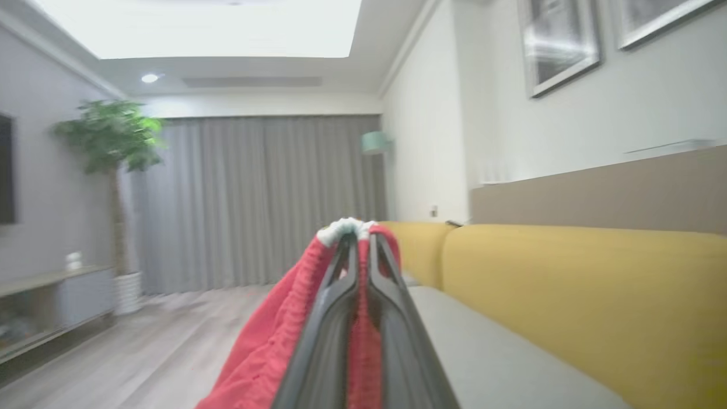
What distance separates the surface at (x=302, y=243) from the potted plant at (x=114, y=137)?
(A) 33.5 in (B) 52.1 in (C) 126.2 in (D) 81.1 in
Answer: (D)
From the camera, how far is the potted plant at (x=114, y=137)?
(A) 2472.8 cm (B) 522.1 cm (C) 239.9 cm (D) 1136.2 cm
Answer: (C)
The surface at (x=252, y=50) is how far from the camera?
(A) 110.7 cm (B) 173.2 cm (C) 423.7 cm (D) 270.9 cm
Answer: (D)
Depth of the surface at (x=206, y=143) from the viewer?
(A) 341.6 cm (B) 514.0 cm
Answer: (A)
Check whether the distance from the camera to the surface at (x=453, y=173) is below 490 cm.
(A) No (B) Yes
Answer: (B)
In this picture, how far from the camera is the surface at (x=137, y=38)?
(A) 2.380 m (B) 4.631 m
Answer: (A)
